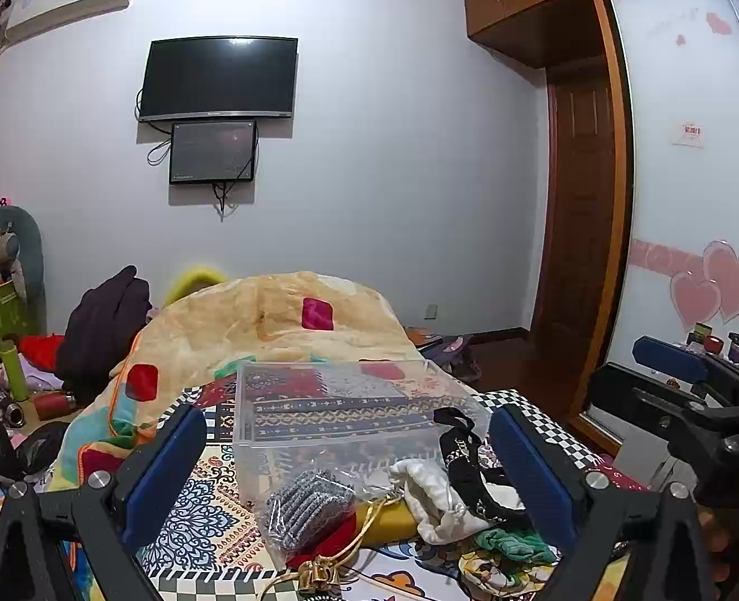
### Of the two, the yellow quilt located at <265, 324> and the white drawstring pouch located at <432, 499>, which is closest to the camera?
the white drawstring pouch

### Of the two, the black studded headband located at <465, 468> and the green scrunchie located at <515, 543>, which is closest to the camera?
the green scrunchie

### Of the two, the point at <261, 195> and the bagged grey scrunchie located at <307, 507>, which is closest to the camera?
the bagged grey scrunchie located at <307, 507>

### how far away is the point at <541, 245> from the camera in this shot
221.2 centimeters

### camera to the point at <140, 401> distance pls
55.7 centimeters

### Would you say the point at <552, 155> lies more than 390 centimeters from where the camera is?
nope

